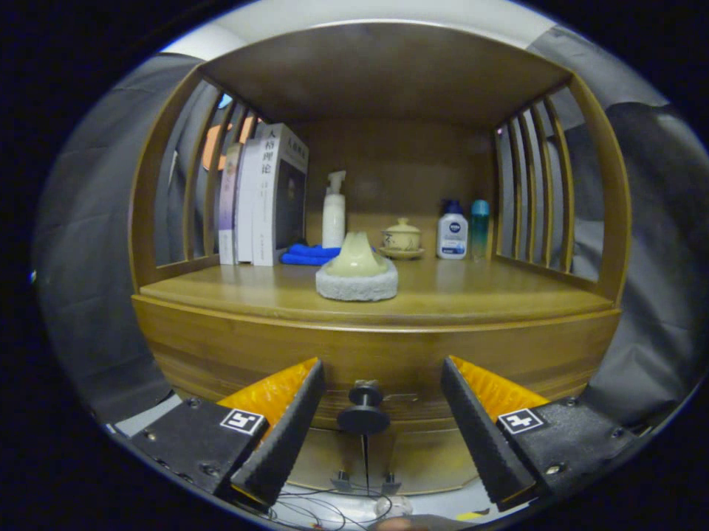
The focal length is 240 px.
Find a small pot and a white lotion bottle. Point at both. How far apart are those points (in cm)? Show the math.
Small pot: at (401, 234), depth ≈ 42.0 cm
White lotion bottle: at (332, 212), depth ≈ 44.3 cm
Difference across the image ≈ 14.2 cm
Depth difference = 44.3 - 42.0 = 2.3 cm
Total distance = √(difference across the image² + depth difference²) = √(14.2² + 2.3²) = 14.4 cm
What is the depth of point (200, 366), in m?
0.154
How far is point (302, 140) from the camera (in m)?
0.453
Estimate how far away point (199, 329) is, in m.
0.149
